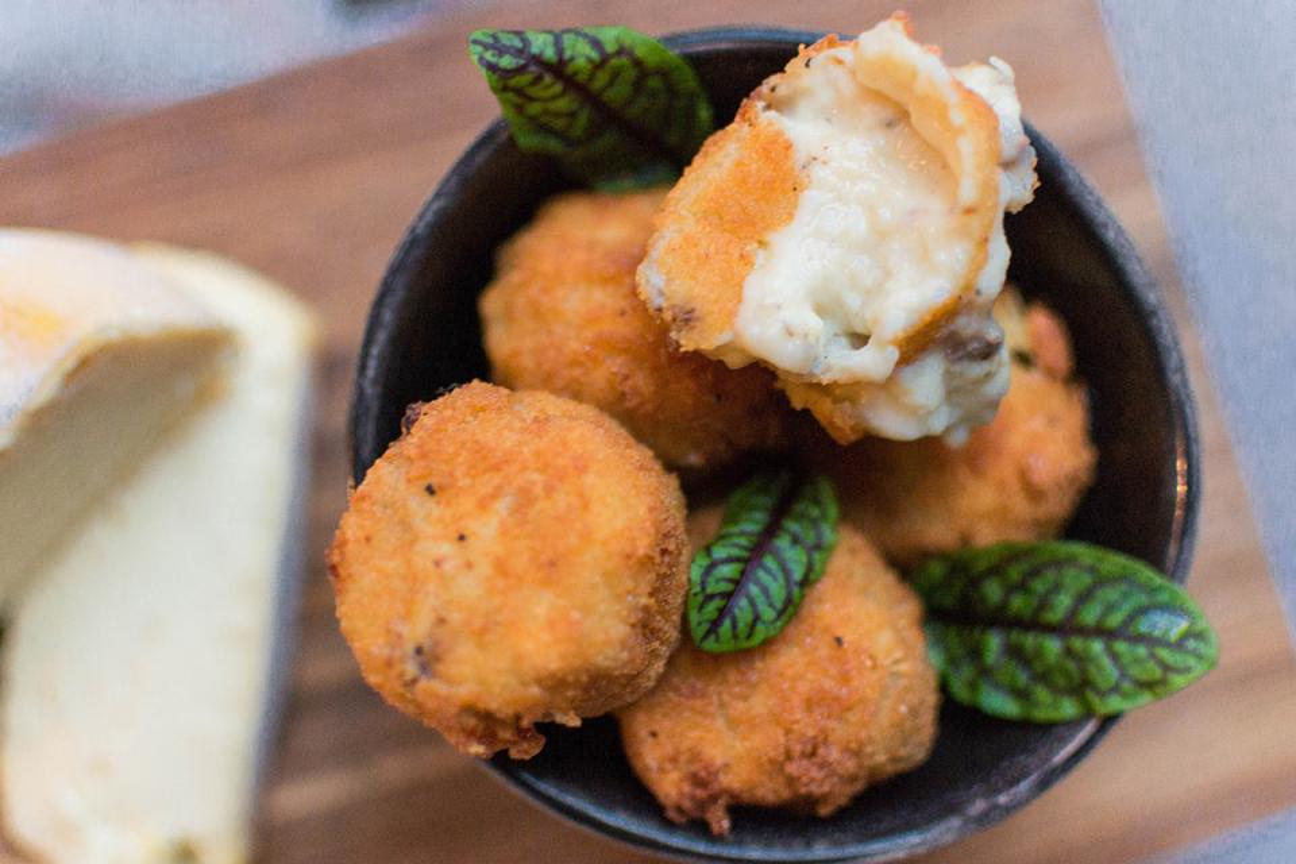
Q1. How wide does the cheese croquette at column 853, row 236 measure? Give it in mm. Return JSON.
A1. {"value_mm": 50}

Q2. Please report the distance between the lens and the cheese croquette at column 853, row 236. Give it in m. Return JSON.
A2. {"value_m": 0.229}

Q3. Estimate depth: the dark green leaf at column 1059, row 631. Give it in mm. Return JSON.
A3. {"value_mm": 255}

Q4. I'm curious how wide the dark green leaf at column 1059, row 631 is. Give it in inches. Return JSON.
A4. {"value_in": 1.0}

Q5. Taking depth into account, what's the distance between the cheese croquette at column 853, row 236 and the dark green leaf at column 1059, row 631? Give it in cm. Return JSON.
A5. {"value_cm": 6.6}

